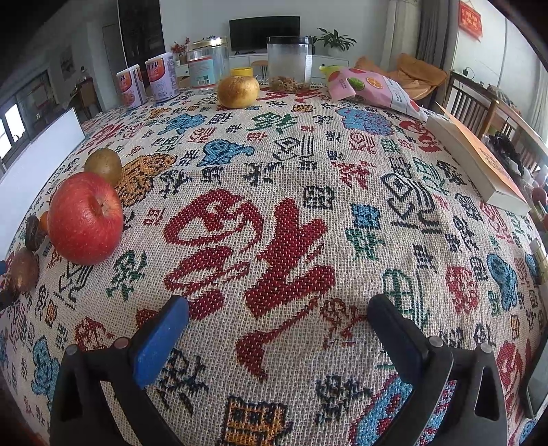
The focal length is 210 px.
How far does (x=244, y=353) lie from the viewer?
95 mm

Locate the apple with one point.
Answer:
(86, 223)

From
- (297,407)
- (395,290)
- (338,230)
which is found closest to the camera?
(297,407)

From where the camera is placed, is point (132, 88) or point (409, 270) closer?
point (409, 270)

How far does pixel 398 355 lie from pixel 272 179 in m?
0.15

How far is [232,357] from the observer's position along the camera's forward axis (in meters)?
0.09

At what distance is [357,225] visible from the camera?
143mm

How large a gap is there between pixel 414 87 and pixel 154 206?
6.035 ft

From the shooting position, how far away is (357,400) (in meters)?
0.08

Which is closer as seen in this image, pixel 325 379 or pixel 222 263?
pixel 325 379

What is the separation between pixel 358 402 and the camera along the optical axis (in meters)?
0.08

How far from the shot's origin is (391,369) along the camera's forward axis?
8.5cm

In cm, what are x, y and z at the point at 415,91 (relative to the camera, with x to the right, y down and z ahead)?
(106.3, -111.2, 106.8)

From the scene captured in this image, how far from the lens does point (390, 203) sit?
0.15m

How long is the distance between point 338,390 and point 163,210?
0.575 ft

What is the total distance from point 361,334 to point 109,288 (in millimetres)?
168

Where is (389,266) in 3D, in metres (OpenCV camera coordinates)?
(0.073, 0.020, 0.123)

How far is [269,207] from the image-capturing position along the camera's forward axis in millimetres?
153
